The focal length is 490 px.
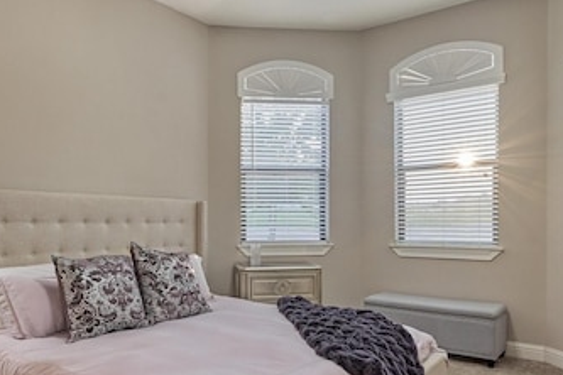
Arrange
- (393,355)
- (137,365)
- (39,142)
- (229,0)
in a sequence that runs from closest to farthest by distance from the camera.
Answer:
(137,365)
(393,355)
(39,142)
(229,0)

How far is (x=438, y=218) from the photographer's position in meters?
4.67

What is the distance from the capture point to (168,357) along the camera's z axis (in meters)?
2.08

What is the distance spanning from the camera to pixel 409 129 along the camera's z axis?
485cm

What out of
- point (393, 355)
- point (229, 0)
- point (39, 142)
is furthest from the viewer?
point (229, 0)

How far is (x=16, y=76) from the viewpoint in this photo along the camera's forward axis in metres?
3.11

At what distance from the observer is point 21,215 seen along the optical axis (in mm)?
2951

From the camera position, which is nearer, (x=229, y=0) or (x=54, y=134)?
(x=54, y=134)

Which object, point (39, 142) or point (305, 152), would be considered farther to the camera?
point (305, 152)

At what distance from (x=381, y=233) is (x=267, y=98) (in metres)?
1.73

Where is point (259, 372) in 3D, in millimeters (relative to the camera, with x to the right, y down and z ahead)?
(-93, 752, 1918)

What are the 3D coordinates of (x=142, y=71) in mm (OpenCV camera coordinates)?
(-1160, -947, 4017)

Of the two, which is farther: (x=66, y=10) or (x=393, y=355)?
(x=66, y=10)

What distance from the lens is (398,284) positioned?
4776mm

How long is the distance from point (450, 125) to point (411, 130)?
35cm

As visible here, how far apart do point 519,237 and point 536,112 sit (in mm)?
1034

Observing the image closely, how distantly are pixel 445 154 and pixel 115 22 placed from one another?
308 centimetres

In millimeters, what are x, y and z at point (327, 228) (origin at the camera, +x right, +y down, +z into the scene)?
(438, 430, 4928)

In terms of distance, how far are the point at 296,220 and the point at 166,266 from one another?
6.81ft

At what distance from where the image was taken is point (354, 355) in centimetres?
215

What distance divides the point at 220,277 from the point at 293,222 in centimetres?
91

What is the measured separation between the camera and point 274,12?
453 centimetres

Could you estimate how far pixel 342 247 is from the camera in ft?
16.2
